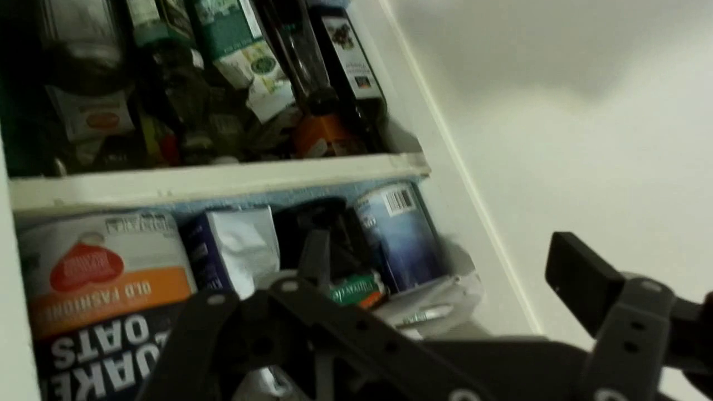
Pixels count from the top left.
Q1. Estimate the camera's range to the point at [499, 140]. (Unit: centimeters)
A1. 41.7 cm

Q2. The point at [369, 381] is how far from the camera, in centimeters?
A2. 8.0 cm

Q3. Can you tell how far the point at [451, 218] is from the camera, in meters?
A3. 0.518 m

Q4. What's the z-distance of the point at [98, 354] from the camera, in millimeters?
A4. 265 mm

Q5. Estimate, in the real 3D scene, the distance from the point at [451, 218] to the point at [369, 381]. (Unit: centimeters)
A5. 45.3 cm

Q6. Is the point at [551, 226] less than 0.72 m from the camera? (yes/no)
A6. yes

